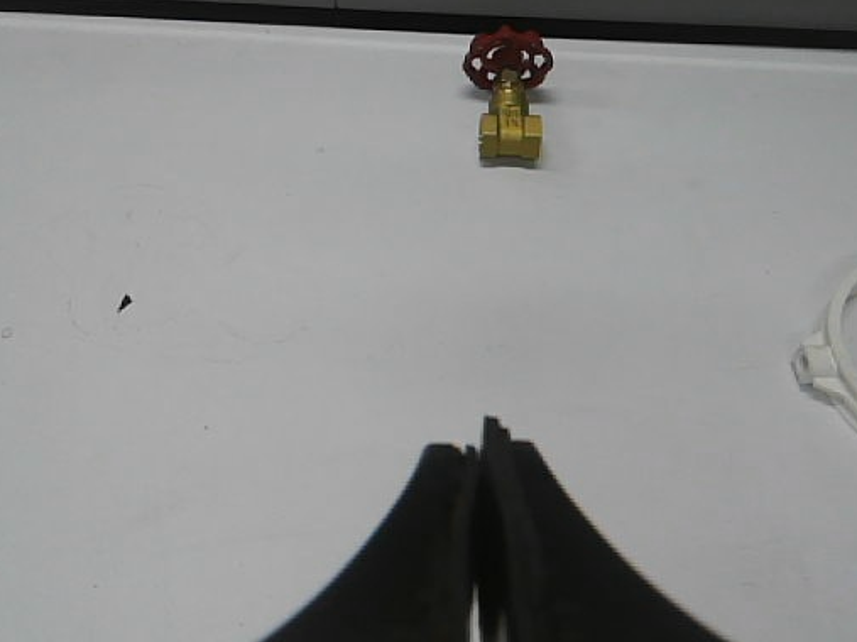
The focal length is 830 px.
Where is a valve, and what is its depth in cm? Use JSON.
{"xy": [506, 61], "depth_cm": 48.7}
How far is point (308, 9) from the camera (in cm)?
54.5
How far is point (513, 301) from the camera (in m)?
0.415
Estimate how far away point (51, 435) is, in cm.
35.3
